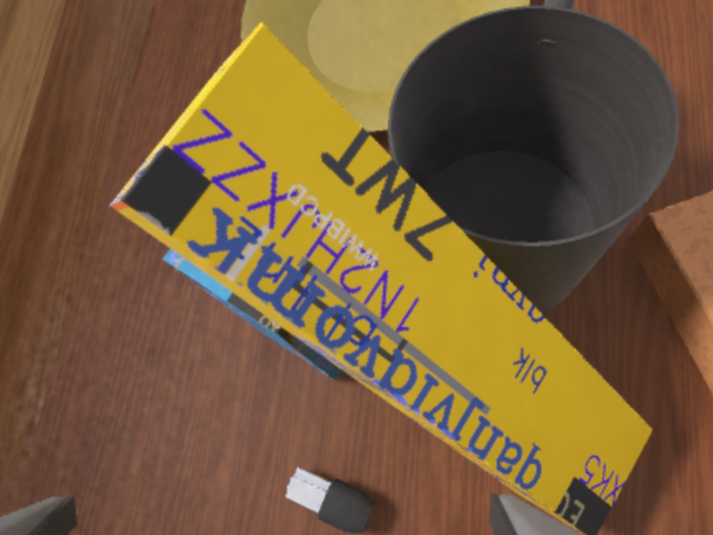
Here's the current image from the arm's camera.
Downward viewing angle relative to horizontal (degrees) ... 67
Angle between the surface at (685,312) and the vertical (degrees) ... 0
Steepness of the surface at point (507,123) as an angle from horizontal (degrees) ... 89
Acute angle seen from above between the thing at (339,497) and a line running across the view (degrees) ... 23
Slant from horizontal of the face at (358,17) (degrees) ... 0
